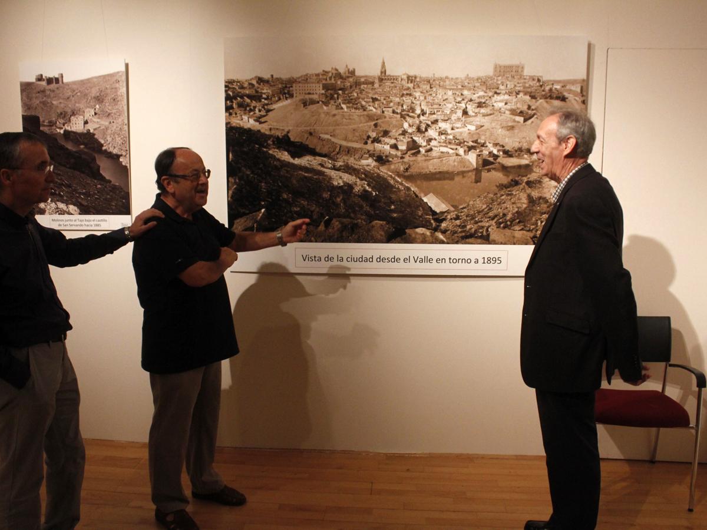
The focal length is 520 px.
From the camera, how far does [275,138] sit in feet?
9.66

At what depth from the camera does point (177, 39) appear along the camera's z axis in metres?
2.97

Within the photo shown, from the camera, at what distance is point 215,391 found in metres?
2.55

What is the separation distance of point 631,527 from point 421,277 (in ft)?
5.19

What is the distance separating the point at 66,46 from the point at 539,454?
12.2 ft

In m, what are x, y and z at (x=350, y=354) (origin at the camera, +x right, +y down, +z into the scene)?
(-0.02, 0.54, 3.12)

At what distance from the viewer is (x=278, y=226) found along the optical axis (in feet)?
9.79

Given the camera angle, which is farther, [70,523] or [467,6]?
[467,6]

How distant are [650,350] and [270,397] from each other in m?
2.18

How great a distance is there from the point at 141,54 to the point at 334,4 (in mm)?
1158

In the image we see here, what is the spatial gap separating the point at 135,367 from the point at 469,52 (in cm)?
272

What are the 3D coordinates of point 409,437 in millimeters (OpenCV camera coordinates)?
(336, 1046, 3146)

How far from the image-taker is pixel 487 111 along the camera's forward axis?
2.86 metres

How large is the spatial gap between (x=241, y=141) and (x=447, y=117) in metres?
1.17

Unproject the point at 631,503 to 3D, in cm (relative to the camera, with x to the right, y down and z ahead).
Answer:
(141, 121, 267)

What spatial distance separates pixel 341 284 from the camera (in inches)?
121

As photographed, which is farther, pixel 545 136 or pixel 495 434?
pixel 495 434

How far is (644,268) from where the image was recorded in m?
2.98

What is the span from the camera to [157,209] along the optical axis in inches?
89.6

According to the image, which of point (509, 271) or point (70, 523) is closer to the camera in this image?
point (70, 523)

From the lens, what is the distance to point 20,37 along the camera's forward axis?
10.00ft
